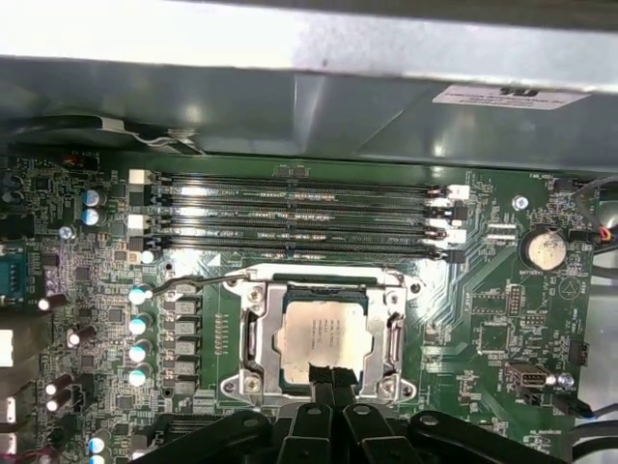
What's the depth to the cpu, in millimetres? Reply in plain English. Relative to the camera, the cpu sits at a depth of 192 mm.
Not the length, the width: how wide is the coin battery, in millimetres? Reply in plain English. The real-world width of the coin battery is close to 23 mm.
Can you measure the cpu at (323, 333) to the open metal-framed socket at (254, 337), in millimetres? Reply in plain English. The cpu and the open metal-framed socket are 35 mm apart.
